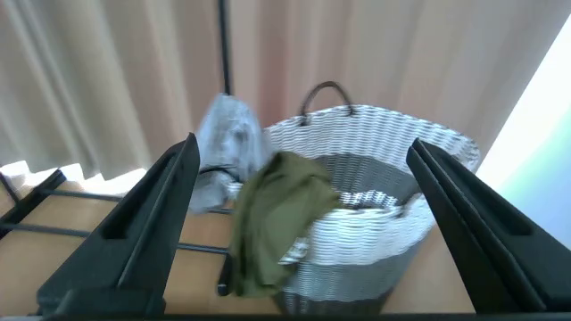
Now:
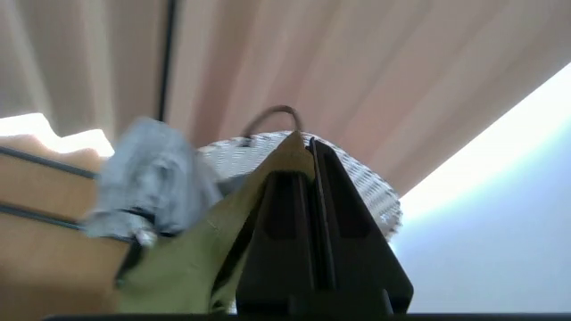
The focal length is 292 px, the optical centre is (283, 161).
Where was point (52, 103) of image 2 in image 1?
[146, 158]
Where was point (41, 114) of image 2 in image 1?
[139, 171]
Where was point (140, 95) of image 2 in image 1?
hidden
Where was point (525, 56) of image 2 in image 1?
out of view
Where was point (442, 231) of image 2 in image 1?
[543, 180]
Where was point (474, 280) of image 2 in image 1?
out of view
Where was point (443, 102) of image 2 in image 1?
[484, 45]
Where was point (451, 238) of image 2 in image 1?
[558, 183]
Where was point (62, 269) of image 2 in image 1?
[170, 285]
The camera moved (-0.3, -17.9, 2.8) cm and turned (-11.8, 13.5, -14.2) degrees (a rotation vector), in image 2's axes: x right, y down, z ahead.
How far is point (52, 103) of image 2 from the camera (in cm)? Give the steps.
In image 1: (146, 158)
Lens distortion: small
With the camera's turn undone = (146, 158) rotated by (11.8, -13.5, 14.2) degrees = (57, 41)
Shift in y = 41 - 103 = -62 px
Pixels from centre = 41 - 161 = -120 px
Depth = (focal length × move down - pixels from centre × move ahead) / shift = (292 × (-17.9) - (-120) × 2.8) / (-62) = (-5226.8 - (-336)) / (-62) = -4890.8 / (-62) = 78.9 cm
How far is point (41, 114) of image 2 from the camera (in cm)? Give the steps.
In image 1: (139, 171)
Lens distortion: small
With the camera's turn undone = (139, 171) rotated by (11.8, -13.5, 14.2) degrees = (45, 54)
Shift in y = 54 - 114 = -60 px
Pixels from centre = 54 - 161 = -107 px
Depth = (focal length × move down - pixels from centre × move ahead) / shift = (292 × (-17.9) - (-107) × 2.8) / (-60) = (-5226.8 - (-299.6)) / (-60) = -4927.2 / (-60) = 82.1 cm
